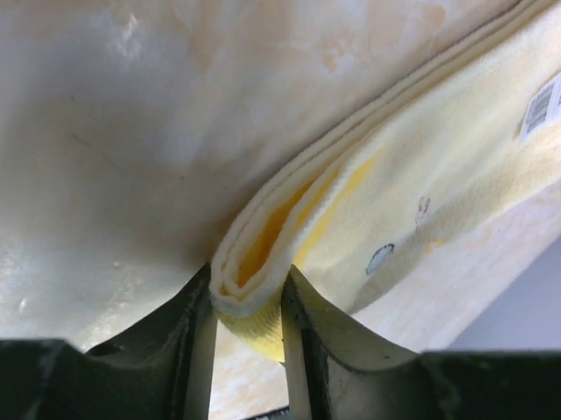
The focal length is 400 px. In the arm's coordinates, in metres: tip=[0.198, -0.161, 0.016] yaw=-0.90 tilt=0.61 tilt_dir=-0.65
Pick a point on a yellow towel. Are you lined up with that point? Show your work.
Yellow towel: at (484, 126)
Spot straight below the gripper: (247, 272)
Error right in the image ≈ 0.124 m
Error up in the image ≈ 0.027 m
Image right, in the arm's axes = (cos(yaw), sin(yaw)) = (cos(-0.90), sin(-0.90)) = (0.622, -0.783)
Image up, in the arm's axes = (-sin(yaw), cos(yaw)) = (0.783, 0.622)
Move = error right · image right + error up · image up = 0.124 · (0.622, -0.783) + 0.027 · (0.783, 0.622) = (0.098, -0.080) m
New position = tip + move = (0.198, -0.161) + (0.098, -0.080) = (0.296, -0.241) m
Length of the move = √(0.098² + (-0.080)²) = 0.127 m
Lined up (within 0.02 m)? 0.127 ≥ 0.02, so no
